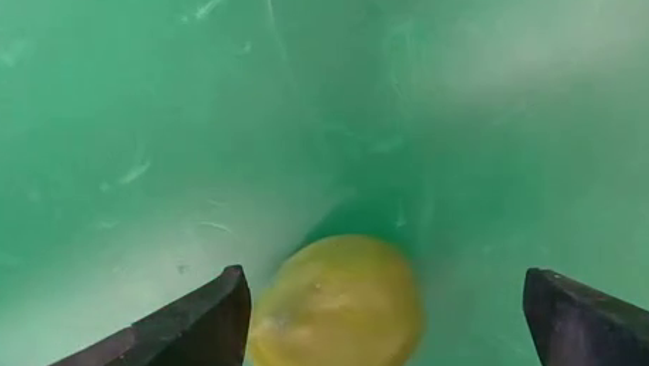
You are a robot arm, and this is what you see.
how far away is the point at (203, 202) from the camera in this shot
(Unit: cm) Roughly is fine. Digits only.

15

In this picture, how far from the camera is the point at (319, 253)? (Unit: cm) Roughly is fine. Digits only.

13

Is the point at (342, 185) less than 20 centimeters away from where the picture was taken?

yep

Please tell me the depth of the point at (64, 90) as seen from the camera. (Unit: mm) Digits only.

148

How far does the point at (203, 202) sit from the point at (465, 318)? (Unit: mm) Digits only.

96

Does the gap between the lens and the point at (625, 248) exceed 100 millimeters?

yep

